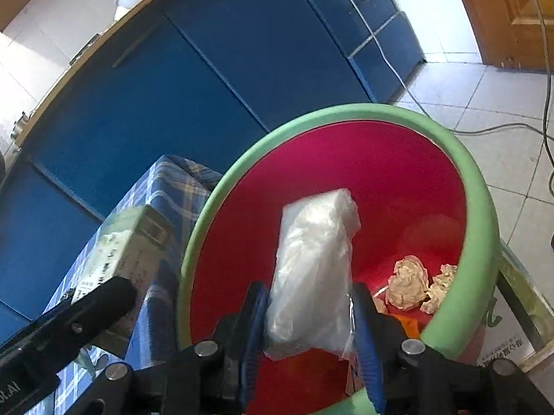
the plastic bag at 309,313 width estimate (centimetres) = 3
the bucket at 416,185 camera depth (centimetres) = 25
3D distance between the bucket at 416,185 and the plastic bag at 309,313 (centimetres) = 19
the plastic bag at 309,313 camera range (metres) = 0.10
